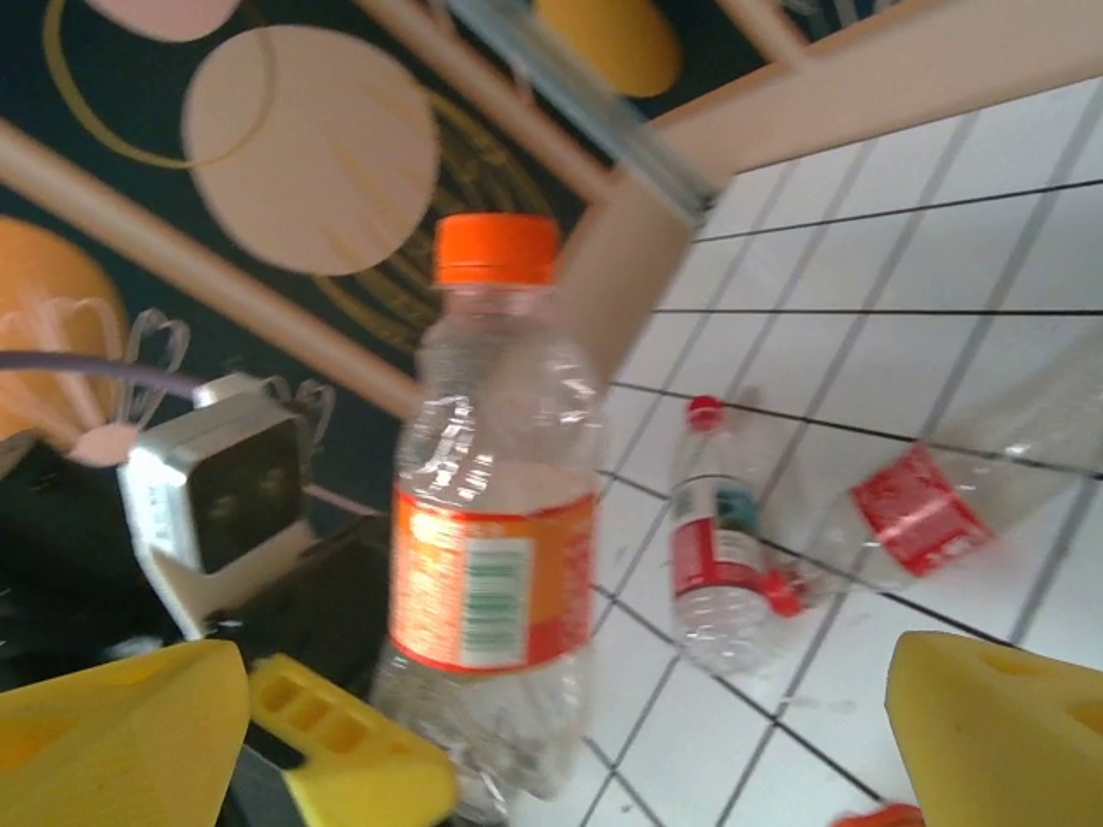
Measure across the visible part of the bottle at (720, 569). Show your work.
Real size ≈ 17.4 cm
Opposite edges: (676, 450), (756, 665)
Size in the image = sqrt((756 - 676)^2 + (665 - 450)^2) = 229 px
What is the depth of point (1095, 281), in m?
0.402
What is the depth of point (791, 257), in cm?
65.1
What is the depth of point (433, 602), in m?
0.166
